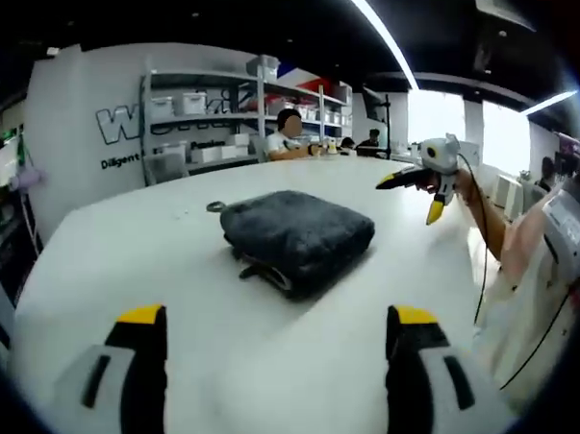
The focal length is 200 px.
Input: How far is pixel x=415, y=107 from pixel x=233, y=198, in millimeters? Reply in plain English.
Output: That's roughly 5932 mm.
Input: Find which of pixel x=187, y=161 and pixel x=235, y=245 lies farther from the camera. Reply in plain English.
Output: pixel x=187, y=161
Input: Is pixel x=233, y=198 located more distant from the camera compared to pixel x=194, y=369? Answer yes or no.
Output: yes
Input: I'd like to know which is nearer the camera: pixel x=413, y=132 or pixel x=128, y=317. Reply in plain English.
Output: Pixel x=128, y=317 is nearer the lens.
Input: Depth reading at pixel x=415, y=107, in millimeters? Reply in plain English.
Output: Maybe 4183 mm.
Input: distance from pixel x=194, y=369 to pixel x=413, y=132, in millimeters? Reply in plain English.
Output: Roughly 6111 mm in a straight line.
